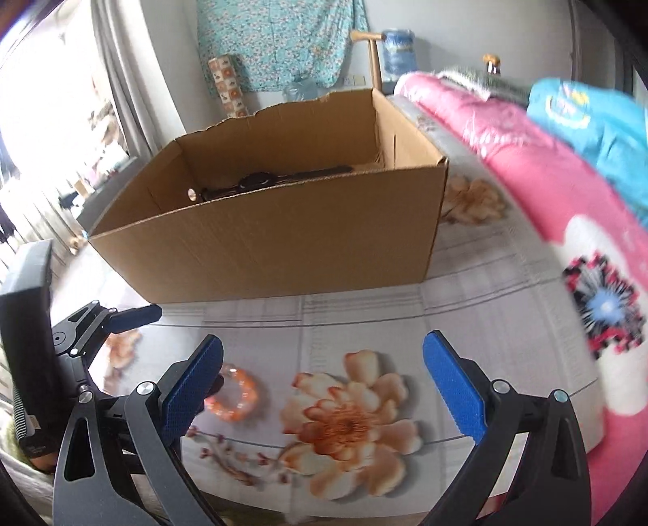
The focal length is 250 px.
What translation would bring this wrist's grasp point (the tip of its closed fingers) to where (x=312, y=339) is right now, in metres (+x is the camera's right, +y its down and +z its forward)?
(-0.007, 0.020, 0.062)

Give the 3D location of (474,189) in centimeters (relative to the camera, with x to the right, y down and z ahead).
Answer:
(18.1, -9.2, 24.2)

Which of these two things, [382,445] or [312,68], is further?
[312,68]

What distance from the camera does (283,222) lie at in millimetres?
148

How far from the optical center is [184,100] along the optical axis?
131.7 cm

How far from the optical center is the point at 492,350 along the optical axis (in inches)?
5.67

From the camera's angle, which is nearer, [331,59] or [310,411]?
[310,411]

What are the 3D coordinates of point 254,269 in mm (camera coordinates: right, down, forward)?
(-51, 1, 188)

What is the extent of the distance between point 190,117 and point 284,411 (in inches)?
78.21

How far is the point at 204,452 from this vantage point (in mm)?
140

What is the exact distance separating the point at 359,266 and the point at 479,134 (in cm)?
36.4

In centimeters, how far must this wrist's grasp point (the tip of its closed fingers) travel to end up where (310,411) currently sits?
7.0

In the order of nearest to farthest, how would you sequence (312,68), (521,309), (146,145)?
1. (521,309)
2. (146,145)
3. (312,68)

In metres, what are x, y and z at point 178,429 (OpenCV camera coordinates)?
(-0.048, 0.054, 0.060)

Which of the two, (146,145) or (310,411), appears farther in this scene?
(146,145)

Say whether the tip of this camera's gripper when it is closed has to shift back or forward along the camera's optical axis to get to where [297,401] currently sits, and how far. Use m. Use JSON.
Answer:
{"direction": "forward", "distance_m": 0.032}

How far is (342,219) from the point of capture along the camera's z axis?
146 mm

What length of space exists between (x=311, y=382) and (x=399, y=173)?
15.0 centimetres

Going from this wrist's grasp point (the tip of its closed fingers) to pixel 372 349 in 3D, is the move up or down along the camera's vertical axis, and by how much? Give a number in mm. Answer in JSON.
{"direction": "down", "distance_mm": 25}

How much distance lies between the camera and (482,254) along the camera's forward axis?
7.60 inches

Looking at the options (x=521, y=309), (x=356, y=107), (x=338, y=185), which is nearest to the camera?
(x=338, y=185)

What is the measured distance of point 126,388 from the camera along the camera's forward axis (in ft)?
0.590

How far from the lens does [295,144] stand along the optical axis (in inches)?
12.35

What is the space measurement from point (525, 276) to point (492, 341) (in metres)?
0.068

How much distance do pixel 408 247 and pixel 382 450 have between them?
5.60 inches

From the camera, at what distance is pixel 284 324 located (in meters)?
0.203

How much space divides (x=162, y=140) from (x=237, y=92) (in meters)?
0.702
